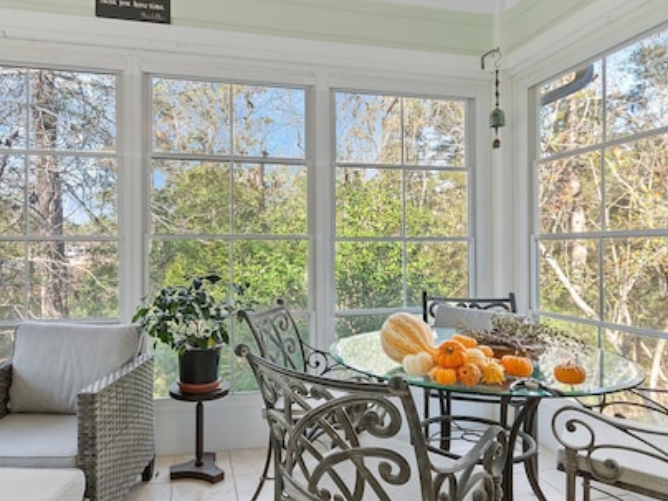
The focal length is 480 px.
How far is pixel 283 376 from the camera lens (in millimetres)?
1330

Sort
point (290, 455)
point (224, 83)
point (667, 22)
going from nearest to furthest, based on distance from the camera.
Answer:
point (290, 455) < point (667, 22) < point (224, 83)

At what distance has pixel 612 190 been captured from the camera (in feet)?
8.73

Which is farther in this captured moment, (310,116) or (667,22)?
(310,116)

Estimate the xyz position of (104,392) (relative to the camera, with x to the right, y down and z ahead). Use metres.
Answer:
(-0.91, 0.57, 1.84)

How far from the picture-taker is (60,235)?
2630mm

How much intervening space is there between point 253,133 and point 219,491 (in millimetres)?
2036

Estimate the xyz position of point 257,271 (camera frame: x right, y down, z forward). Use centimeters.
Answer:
(-48, 13, 295)

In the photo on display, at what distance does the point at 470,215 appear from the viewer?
340 cm

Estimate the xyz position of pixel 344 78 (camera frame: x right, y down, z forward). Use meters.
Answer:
(0.06, -1.09, 3.09)

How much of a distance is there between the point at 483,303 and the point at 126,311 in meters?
2.19

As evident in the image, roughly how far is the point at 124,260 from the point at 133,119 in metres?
0.82

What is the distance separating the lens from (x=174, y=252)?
2.80 metres

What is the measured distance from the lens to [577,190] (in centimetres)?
289

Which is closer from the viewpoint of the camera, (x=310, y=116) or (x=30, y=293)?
(x=30, y=293)

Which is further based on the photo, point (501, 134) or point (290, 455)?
point (501, 134)

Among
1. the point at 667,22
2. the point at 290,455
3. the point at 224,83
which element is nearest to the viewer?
the point at 290,455

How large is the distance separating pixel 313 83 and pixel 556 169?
1.59 m

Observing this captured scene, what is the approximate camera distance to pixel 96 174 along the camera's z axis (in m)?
2.71

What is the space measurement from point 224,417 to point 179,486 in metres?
0.51

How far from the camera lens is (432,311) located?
119 inches

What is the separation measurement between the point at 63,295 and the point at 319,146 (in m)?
1.77

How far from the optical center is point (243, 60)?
9.51 ft
